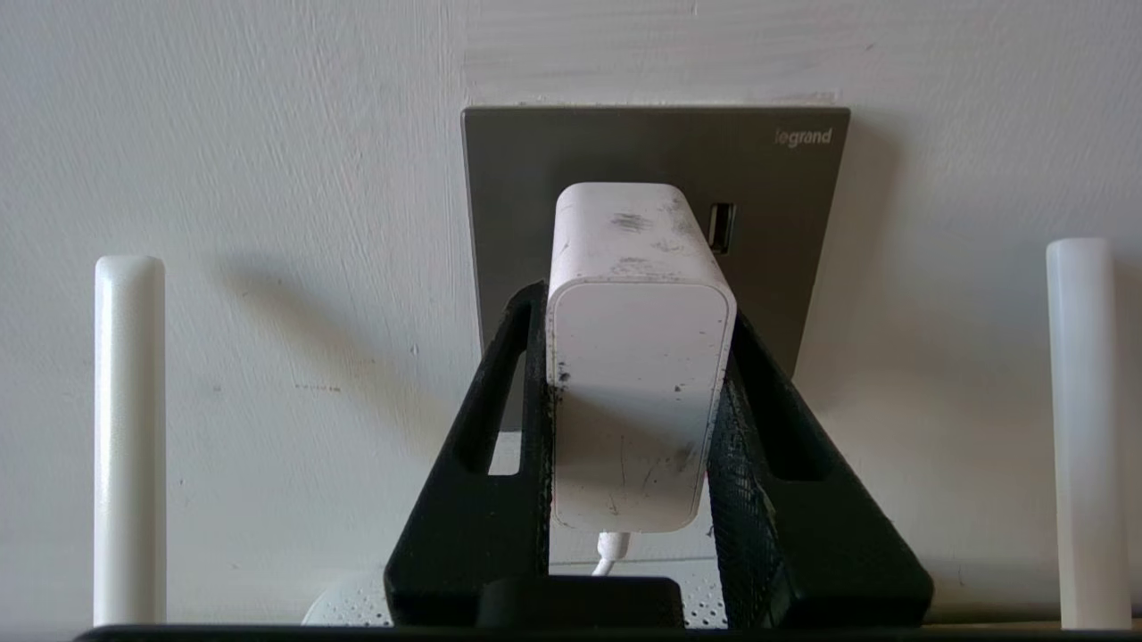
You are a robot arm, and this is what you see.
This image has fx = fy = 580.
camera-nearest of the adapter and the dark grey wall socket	the adapter
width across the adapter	3 cm
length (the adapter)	7 cm
